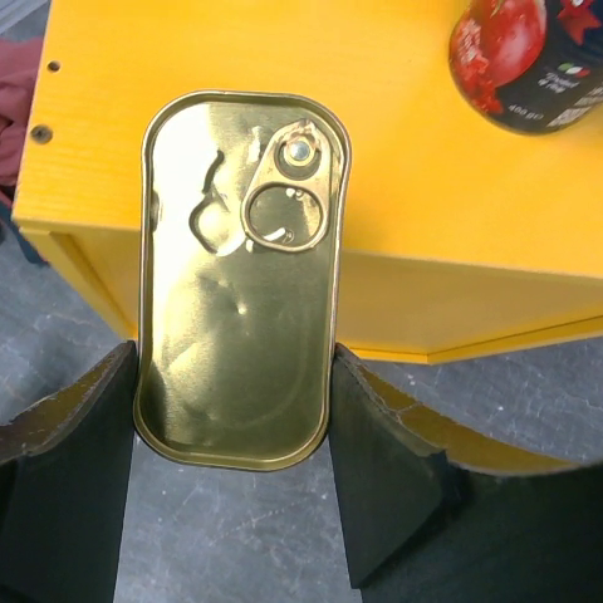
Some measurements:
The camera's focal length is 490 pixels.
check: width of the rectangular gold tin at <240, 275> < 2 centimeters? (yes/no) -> no
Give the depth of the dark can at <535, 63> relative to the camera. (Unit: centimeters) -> 18.4 centimeters
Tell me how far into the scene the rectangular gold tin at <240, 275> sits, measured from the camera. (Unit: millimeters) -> 127 millimeters
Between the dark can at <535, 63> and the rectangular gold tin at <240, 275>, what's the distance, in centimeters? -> 15.2 centimeters
